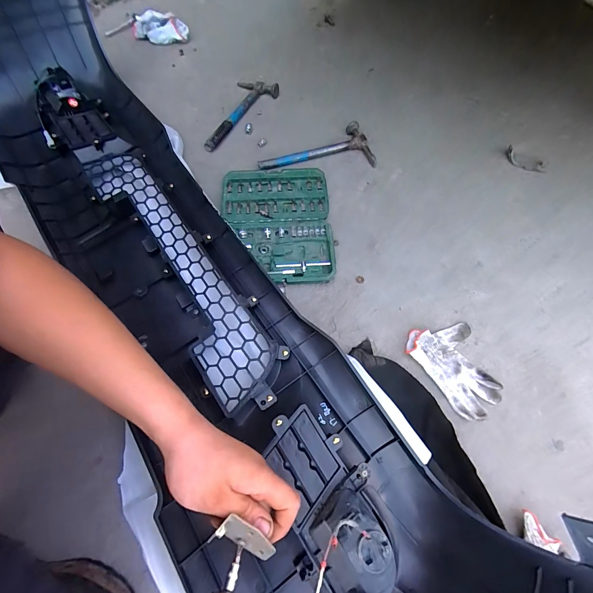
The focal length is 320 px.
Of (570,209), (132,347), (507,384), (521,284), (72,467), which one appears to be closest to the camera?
(132,347)

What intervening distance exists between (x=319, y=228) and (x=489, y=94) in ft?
2.303

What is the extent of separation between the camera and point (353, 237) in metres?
0.691

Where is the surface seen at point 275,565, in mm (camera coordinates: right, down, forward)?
(-28, 363, 427)

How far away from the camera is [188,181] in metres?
0.652

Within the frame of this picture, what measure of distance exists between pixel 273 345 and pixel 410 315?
0.289m

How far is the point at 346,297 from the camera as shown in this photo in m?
0.641

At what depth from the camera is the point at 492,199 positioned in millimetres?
781

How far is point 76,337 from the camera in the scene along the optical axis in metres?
0.300

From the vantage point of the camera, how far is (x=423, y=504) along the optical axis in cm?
44.7

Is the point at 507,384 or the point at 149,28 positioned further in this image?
the point at 149,28

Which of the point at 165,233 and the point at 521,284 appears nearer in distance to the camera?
the point at 165,233

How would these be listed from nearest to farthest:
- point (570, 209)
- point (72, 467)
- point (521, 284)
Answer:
point (72, 467) → point (521, 284) → point (570, 209)

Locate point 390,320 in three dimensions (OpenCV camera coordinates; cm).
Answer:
(18.3, 4.8, 61.9)

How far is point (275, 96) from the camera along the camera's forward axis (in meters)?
0.807

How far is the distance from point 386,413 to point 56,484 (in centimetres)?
54.5

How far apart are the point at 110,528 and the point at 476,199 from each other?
98.7 centimetres

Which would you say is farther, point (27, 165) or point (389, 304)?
point (27, 165)

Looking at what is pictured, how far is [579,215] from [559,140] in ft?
0.852

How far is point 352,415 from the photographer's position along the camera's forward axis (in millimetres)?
515

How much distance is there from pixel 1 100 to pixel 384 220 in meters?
0.936

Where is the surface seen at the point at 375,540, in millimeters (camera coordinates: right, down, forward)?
(92, 283, 368)

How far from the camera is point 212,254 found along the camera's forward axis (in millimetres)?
613
